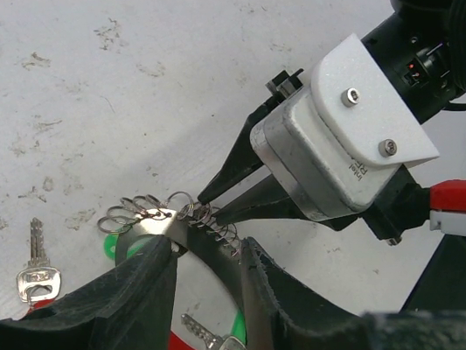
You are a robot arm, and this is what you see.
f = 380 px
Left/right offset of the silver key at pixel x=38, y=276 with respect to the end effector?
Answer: left: 4.2 inches
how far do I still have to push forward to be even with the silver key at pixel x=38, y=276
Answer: 1.1 inches
